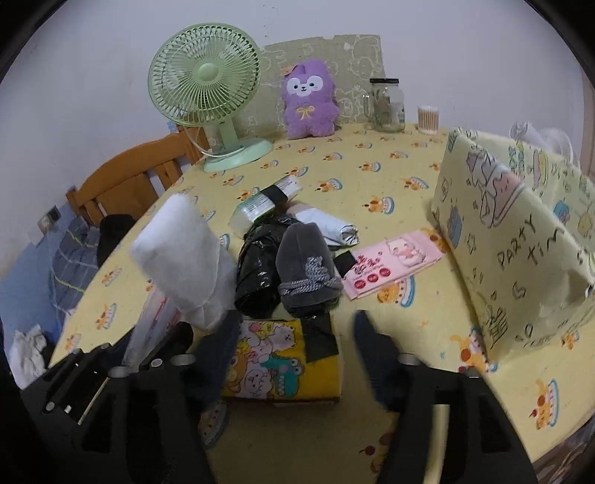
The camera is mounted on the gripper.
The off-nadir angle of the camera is 51 degrees.
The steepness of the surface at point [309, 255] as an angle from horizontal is 31 degrees.
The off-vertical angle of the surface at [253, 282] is 73 degrees.
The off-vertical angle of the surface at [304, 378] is 73 degrees.
